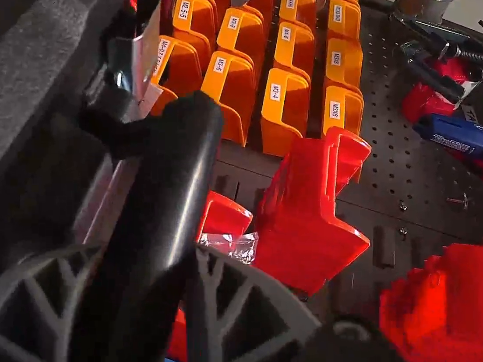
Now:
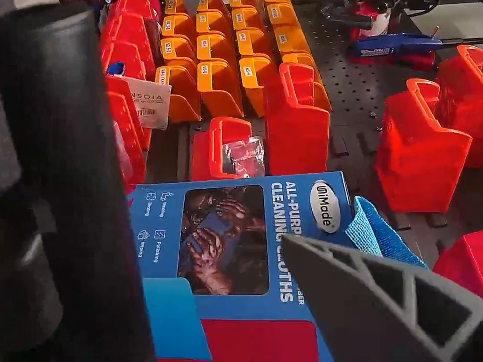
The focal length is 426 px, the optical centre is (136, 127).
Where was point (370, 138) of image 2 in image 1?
[389, 242]
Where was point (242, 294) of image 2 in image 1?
out of view
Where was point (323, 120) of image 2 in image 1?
[358, 248]
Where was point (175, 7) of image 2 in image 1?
out of view
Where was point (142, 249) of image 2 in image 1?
out of view
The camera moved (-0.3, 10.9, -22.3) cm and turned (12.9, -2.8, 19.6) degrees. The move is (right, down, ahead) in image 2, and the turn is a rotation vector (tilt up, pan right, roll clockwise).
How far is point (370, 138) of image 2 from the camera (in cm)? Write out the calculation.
In image 1: (389, 242)
Lens distortion: too large to triangulate
Depth by eye ≈ 66.9 cm
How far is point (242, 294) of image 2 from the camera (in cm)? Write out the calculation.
In image 1: out of view, so can't triangulate
Depth by eye ≈ 32.1 cm
